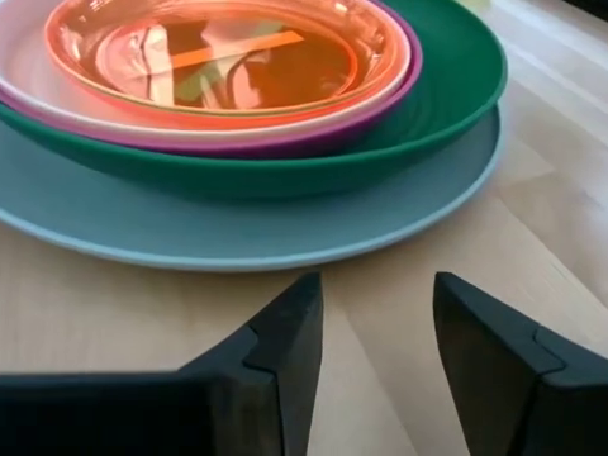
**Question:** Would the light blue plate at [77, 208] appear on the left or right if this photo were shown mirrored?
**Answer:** right

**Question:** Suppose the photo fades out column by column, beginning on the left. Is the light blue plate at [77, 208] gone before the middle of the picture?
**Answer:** yes

